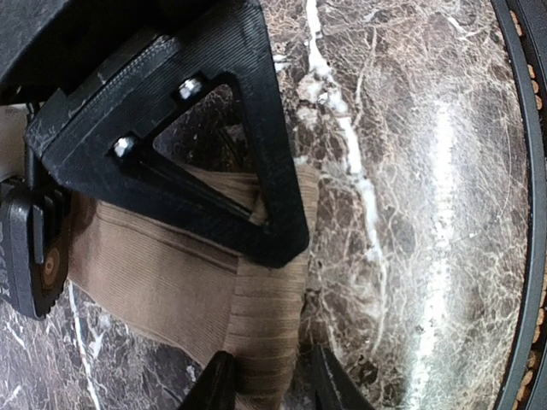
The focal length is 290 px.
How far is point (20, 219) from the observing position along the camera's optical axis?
0.066 metres

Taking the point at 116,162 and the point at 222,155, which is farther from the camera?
the point at 222,155

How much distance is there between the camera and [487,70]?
96mm

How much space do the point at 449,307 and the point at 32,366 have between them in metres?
0.278

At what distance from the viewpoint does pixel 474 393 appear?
0.268 feet

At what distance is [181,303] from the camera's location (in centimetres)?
11.8

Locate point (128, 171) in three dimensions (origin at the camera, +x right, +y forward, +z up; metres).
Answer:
(-0.035, 0.068, 0.009)

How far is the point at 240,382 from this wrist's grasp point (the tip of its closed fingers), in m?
0.016

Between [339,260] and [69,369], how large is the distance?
183 millimetres

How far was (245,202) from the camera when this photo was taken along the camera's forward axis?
11.2cm

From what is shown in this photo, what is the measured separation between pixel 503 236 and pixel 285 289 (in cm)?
8.9

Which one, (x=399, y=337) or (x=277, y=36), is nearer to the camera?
(x=399, y=337)

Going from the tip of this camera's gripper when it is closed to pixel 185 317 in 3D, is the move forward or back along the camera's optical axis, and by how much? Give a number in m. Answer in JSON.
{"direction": "forward", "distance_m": 0.026}

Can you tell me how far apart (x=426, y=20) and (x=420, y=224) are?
98 millimetres

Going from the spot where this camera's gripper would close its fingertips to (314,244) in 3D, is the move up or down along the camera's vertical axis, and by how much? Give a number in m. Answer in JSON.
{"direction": "up", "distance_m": 0.037}

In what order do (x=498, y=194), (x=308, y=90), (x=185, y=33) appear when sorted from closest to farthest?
(x=185, y=33) → (x=498, y=194) → (x=308, y=90)

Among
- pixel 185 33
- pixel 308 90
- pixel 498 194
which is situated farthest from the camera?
pixel 308 90

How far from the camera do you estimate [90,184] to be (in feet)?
0.209

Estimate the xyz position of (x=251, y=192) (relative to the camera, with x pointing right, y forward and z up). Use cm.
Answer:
(-0.6, 11.4, 0.5)

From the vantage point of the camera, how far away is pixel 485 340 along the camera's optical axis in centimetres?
8.5

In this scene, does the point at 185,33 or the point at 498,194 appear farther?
the point at 498,194

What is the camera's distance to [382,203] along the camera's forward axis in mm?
105

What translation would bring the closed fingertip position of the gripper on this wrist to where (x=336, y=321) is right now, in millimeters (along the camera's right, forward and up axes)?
(25, 14, 8)

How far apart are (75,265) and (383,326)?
161mm

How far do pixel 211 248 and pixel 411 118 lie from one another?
0.097 m

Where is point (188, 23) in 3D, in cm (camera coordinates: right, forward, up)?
(-1.7, 5.2, 3.9)

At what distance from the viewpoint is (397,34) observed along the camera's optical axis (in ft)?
0.363
